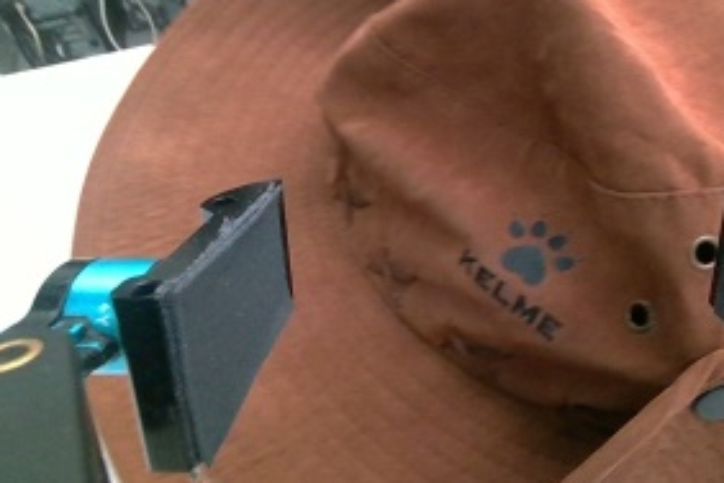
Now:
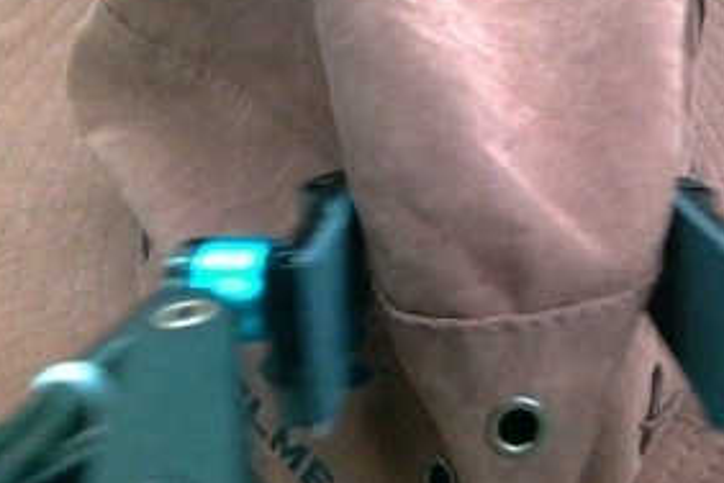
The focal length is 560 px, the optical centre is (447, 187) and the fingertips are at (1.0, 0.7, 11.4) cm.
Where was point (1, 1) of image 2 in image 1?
[205, 43]
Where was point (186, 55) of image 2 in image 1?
[420, 67]
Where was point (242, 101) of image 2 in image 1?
[455, 98]
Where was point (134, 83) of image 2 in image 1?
[377, 88]
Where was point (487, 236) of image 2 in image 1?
[684, 147]
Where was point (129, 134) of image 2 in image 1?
[371, 123]
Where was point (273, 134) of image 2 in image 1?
[477, 119]
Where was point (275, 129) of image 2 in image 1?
[480, 116]
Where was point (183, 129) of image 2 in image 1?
[410, 118]
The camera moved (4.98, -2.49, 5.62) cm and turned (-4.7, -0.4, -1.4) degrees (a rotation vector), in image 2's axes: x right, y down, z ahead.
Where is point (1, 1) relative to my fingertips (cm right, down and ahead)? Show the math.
In image 1: (205, 43)
Lens distortion: small
With the camera's turn undone = (205, 43) rotated by (4.7, 0.4, 1.4) degrees = (208, -13)
Parallax in x = 208 - 1 = 207 px
Pixels from centre = 208 - 447 = -239 px
Depth = (focal length * move right - pixels from centre * move ahead) / parallax = (560 * 4.98 - (-239) * 5.62) / 207 = (2788.8 - (-1343.18)) / 207 = 4131.98 / 207 = 20.0 cm
Right of the camera ~ -16.1 cm
Down from the camera ~ -6.7 cm
Offset = (right, down, depth) - fingertips = (-16.1, -6.7, 20.0) - (1.0, 0.7, 11.4) = (-17.1, -7.4, 8.6) cm
Is that point where the fingertips would close? no
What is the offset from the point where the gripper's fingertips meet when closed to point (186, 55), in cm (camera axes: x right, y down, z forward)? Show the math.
In image 1: (420, 67)
Lens distortion: small
With the camera's turn undone = (420, 67) rotated by (4.7, 0.4, 1.4) degrees = (427, 17)
Parallax in x = 427 - 186 = 241 px
Pixels from centre = 427 - 447 = -20 px
Depth = (focal length * move right - pixels from centre * move ahead) / parallax = (560 * 4.98 - (-20) * 5.62) / 241 = (2788.8 - (-112.4)) / 241 = 2901.2 / 241 = 12.0 cm
Right of the camera = (x - centre x) * depth / focal length = (186 - 447) * 12.0 / 560 = -5.6 cm
Down from the camera = (y - centre y) * depth / focal length = (55 - 187) * 12.0 / 560 = -2.8 cm
Offset = (right, down, depth) - fingertips = (-5.6, -2.8, 12.0) - (1.0, 0.7, 11.4) = (-6.6, -3.5, 0.6) cm
Is that point where the fingertips would close? no
